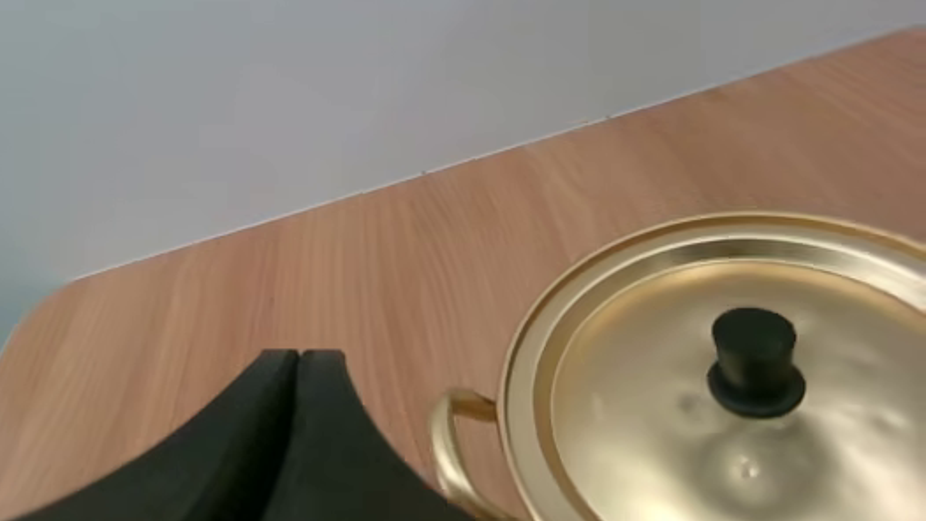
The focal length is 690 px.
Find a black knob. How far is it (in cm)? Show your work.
Pixel: (756, 382)
Endpoints: (756, 308), (756, 416)
Span in pixels = 416 − 308 = 108 px
Physical span ≈ 3.2 cm
Distance = focal length × physical span ÷ span in pixels = 690 × 3.2 ÷ 108 = 20.4 cm
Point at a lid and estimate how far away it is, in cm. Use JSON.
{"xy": [712, 393], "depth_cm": 21.3}
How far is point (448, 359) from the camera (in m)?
0.367
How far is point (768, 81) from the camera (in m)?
0.464
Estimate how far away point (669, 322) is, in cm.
24.3
